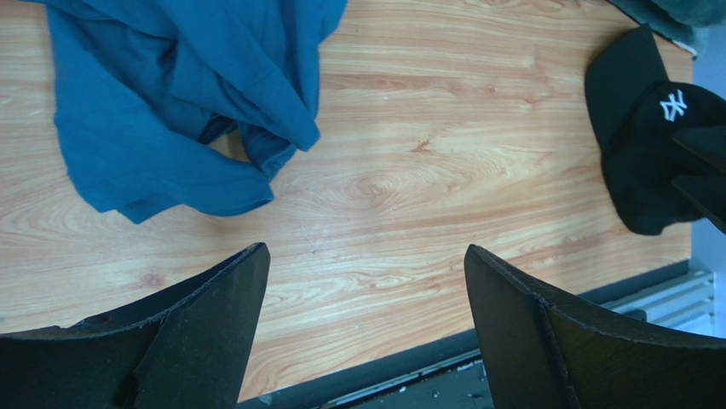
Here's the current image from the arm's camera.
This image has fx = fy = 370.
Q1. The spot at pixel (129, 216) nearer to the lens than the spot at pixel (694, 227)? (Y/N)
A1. Y

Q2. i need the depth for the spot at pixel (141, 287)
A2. ~274 mm

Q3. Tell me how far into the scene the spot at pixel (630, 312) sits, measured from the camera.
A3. ~524 mm

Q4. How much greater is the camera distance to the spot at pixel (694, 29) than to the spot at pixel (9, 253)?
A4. ~293 mm

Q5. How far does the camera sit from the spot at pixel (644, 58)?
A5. ~458 mm

